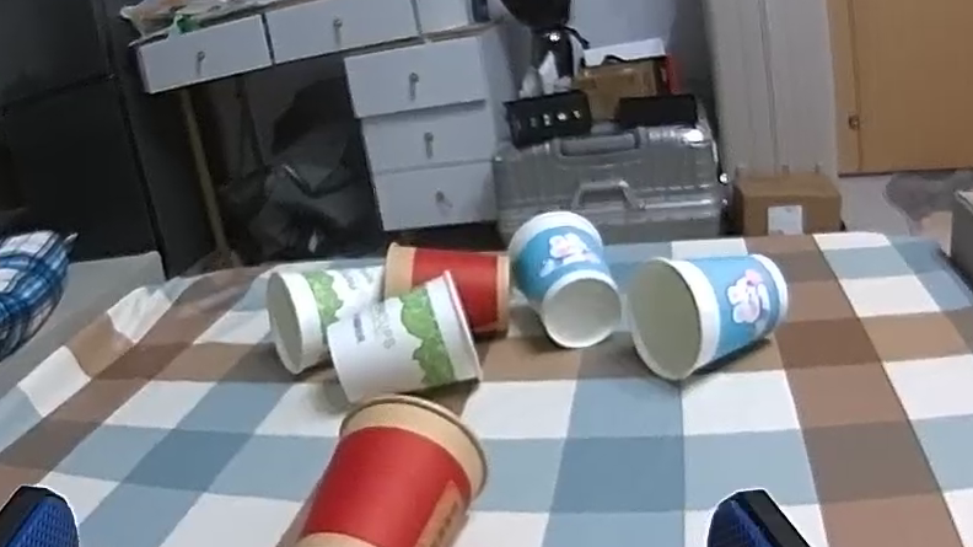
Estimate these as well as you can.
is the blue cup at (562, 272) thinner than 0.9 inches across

No.

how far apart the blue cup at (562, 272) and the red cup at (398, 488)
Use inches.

9.0 inches.

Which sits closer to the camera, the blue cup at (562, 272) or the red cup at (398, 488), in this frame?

The red cup.

